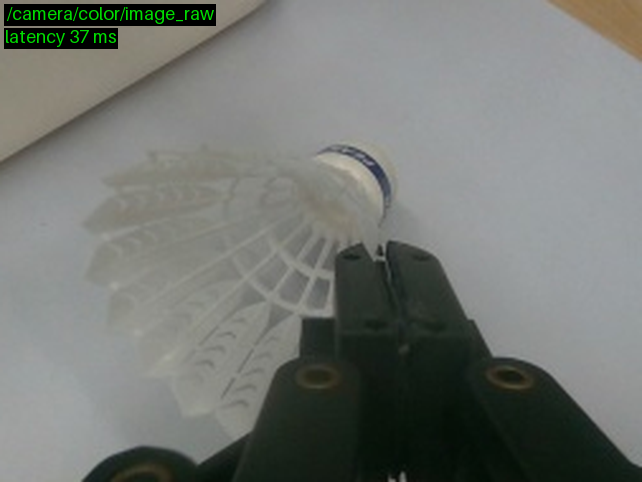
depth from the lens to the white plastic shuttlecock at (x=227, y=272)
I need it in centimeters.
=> Its depth is about 13.8 centimeters.
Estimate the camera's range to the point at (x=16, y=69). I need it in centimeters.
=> 14.5 centimeters, roughly.
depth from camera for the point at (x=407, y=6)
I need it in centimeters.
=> The depth is 23.5 centimeters.
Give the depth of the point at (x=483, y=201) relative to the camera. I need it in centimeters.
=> 18.9 centimeters or so.
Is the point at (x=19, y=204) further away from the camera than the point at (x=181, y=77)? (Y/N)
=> N
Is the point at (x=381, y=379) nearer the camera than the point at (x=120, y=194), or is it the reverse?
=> The point at (x=381, y=379) is closer to the camera.
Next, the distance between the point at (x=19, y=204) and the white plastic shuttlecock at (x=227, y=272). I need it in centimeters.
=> Approximately 7.6 centimeters.
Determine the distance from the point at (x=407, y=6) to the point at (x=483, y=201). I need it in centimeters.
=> Around 9.9 centimeters, point to point.
